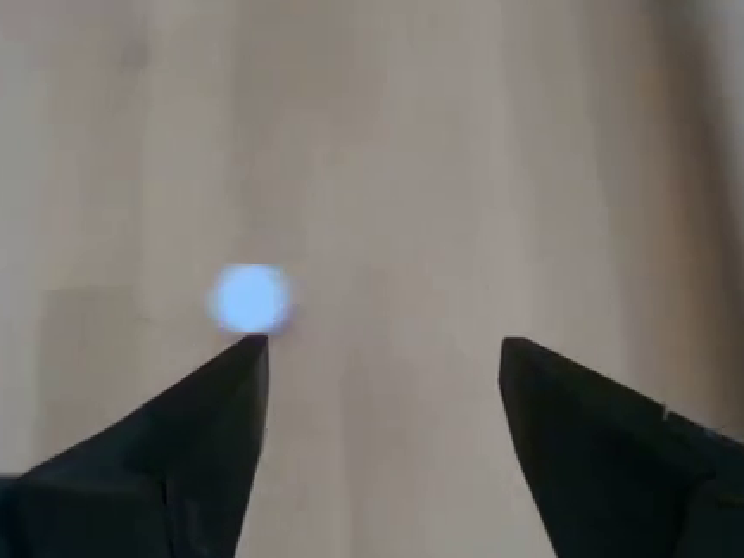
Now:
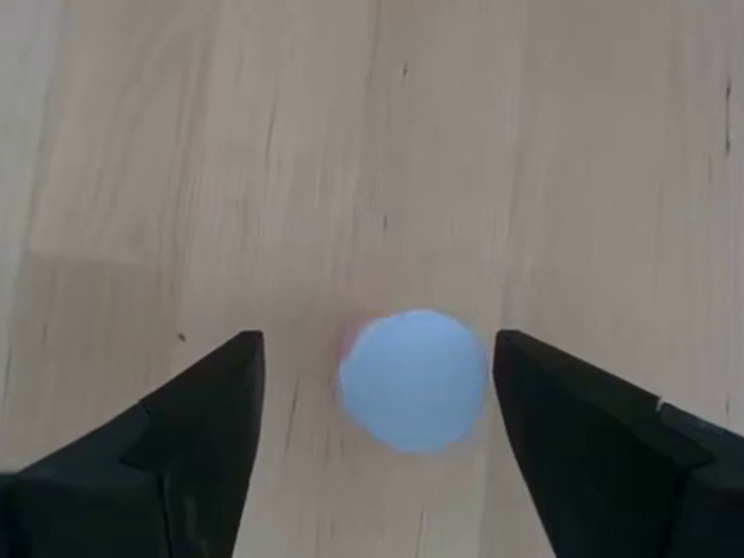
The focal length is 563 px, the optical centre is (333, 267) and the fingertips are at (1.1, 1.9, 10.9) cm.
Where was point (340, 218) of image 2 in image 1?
[229, 242]
